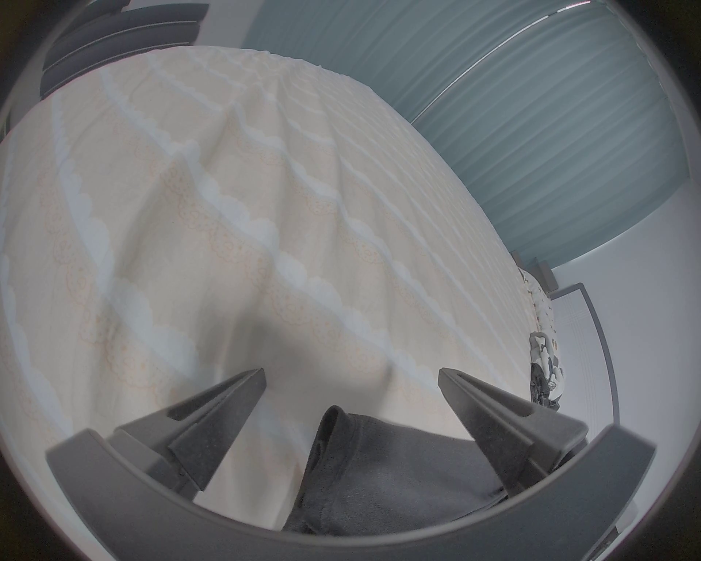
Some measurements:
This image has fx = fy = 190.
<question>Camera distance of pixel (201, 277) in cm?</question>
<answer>8.0 cm.</answer>
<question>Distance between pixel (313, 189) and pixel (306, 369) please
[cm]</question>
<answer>13.5 cm.</answer>
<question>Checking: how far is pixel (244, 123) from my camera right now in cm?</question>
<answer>12.8 cm.</answer>
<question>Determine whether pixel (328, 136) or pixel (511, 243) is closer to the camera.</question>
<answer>Pixel (328, 136).</answer>
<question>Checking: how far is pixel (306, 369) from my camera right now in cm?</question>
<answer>9.4 cm.</answer>
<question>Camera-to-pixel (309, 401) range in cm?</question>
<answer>8.8 cm.</answer>
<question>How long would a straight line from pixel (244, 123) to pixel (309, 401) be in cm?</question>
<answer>22.4 cm.</answer>
